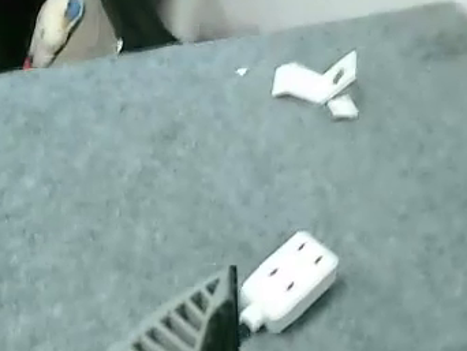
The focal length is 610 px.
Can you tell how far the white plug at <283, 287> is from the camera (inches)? 12.5 inches
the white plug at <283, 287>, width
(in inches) 1.3 inches
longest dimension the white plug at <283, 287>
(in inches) 2.3 inches
